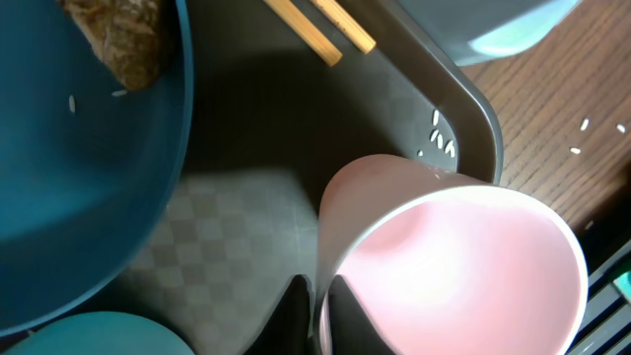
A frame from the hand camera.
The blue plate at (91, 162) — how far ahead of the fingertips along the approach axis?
Around 2.4 in
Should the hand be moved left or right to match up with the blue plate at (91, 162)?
Left
